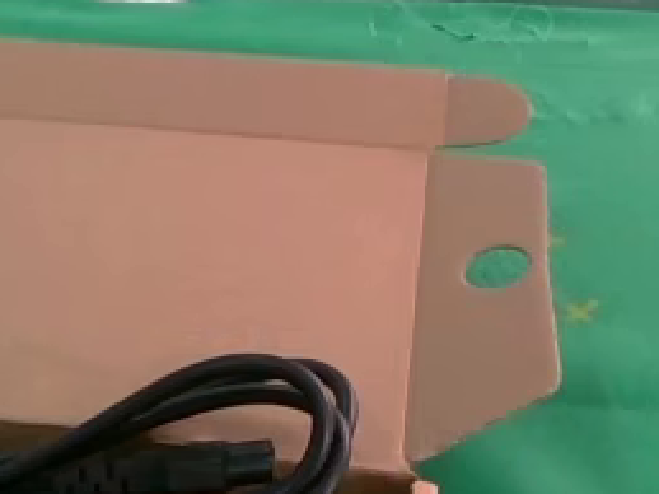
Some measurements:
| estimated 3D distance, point (321, 444) to point (589, 268) | 216 mm |
| more distant: point (311, 411) or point (589, 268) | point (589, 268) |
| camera distance point (591, 110) minus point (321, 444) | 303 mm |
| point (21, 19) or point (566, 179) farther away | point (21, 19) |
| point (31, 294) distance from lens | 353 mm |
